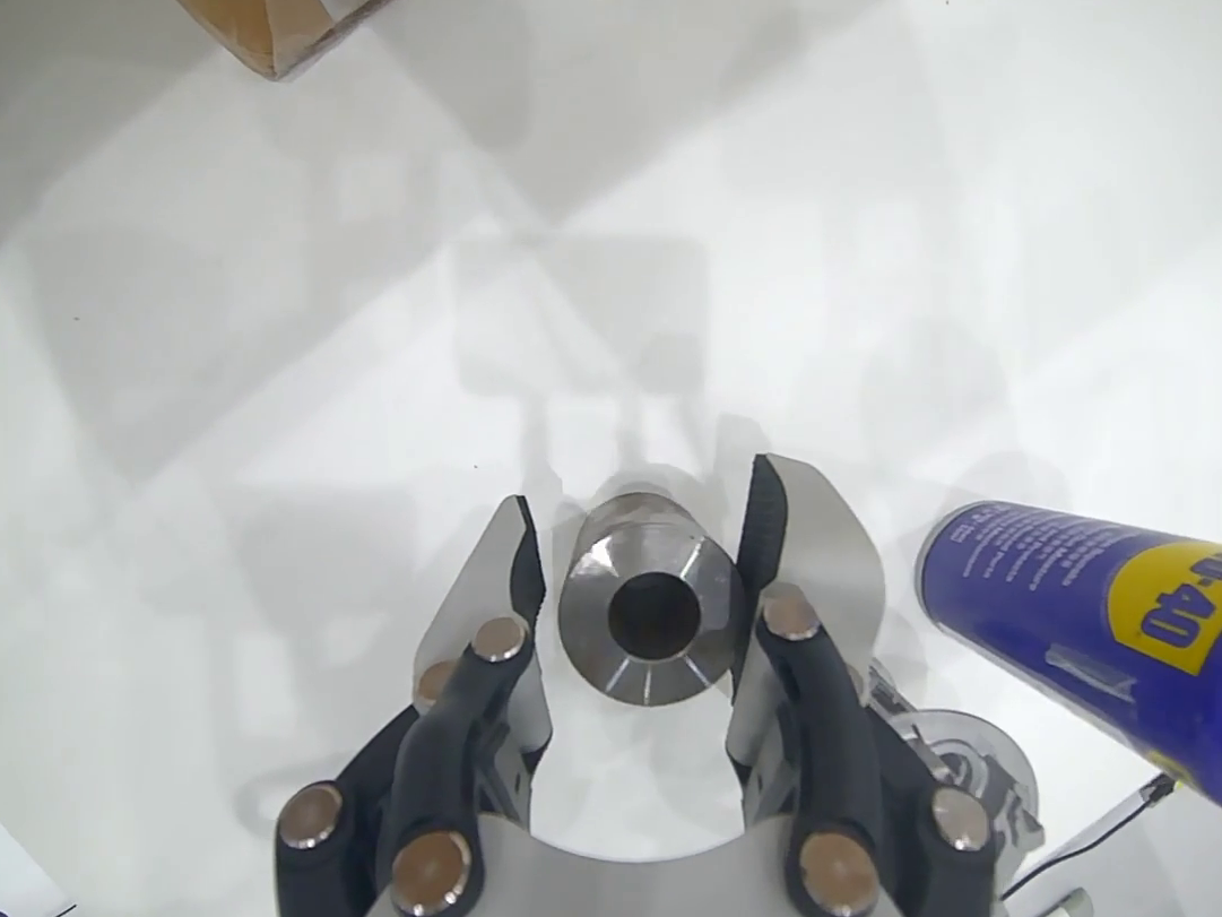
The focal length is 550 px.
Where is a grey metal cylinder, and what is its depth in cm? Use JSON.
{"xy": [649, 602], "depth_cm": 10.9}
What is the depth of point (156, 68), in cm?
13.0
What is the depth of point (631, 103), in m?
0.138
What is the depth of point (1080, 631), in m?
0.104
